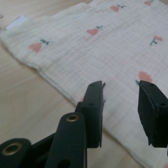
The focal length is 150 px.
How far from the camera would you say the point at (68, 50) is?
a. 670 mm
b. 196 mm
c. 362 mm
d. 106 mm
b.
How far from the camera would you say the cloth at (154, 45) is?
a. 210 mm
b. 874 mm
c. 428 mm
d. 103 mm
a.
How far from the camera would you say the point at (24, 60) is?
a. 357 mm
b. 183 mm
b.
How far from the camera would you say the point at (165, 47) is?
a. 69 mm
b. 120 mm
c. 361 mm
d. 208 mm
d.
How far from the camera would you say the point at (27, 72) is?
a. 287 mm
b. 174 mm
b.
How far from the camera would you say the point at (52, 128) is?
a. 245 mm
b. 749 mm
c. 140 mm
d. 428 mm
c.
